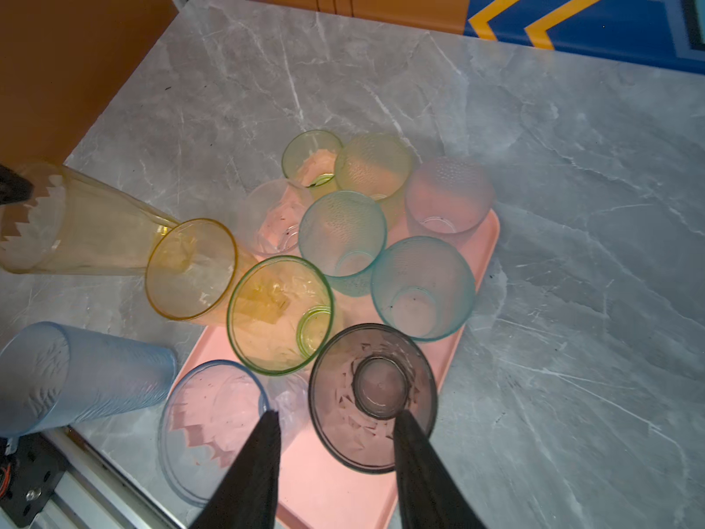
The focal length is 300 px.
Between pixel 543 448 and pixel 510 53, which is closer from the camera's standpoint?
pixel 543 448

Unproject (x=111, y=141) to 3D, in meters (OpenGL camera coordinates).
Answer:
(-0.429, 0.204, -0.506)

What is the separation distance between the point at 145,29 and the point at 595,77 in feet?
2.672

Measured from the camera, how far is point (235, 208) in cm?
42.5

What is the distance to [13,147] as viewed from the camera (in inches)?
18.62

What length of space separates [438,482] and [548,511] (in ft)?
1.009

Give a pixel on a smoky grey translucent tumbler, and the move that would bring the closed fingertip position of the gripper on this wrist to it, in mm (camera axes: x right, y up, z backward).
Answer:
(339,365), offset (-7, -23, -132)

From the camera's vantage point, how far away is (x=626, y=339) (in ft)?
1.017

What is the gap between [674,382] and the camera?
29.4 centimetres

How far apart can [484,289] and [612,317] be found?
124mm

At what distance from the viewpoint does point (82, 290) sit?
41.9cm

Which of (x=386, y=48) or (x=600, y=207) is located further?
(x=386, y=48)

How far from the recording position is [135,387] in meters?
0.301

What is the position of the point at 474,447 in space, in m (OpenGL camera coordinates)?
(0.119, -0.167, -0.299)

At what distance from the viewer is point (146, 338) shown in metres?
0.382

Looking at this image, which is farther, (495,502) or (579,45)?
(579,45)

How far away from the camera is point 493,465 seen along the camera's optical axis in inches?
11.53

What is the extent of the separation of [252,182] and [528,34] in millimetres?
465
